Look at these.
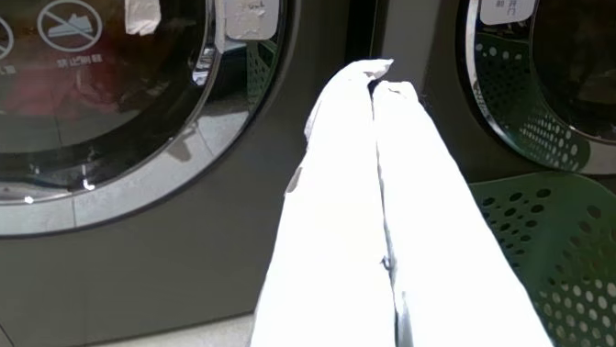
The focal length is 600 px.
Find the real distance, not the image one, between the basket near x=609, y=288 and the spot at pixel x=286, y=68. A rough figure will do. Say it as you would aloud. Fifty centimetres
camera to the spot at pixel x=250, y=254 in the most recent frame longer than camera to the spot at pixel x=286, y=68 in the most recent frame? Yep
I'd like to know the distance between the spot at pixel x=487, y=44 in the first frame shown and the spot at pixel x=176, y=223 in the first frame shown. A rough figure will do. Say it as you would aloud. Forty-two centimetres
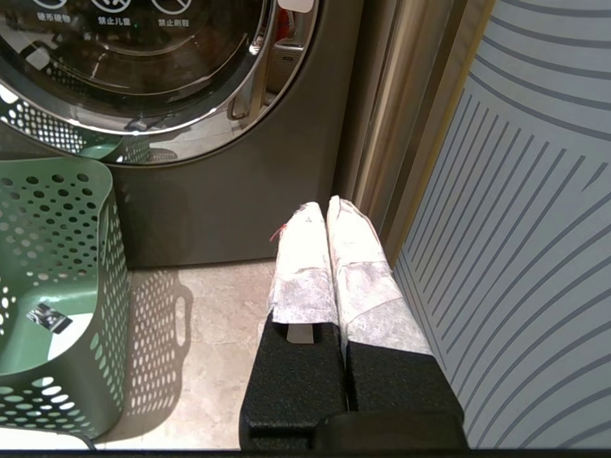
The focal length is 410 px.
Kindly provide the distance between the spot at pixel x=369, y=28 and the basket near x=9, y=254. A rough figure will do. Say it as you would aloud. Seventy-three centimetres
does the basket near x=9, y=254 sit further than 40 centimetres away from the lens Yep
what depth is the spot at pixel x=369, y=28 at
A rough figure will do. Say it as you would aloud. Sixty-one centimetres
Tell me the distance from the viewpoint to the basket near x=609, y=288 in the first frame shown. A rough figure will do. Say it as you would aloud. Seventy-seven centimetres
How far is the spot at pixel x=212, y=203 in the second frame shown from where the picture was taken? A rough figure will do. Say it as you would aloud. Seventy-seven centimetres
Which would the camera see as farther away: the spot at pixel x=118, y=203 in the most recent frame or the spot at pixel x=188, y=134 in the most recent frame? The spot at pixel x=118, y=203 in the most recent frame
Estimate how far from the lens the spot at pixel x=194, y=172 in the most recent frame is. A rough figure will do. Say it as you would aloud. Seventy-one centimetres
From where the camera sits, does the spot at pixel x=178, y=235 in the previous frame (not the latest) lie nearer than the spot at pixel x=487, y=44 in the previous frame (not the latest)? Nope
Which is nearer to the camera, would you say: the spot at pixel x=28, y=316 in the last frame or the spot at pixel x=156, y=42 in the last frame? The spot at pixel x=156, y=42 in the last frame
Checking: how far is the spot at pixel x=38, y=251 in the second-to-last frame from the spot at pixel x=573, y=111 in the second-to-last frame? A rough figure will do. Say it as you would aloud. Sixty-five centimetres
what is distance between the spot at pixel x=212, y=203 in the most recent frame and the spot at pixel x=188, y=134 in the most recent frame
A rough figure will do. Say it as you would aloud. Sixteen centimetres
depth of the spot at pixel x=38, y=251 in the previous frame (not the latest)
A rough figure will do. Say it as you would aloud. Seventy-two centimetres
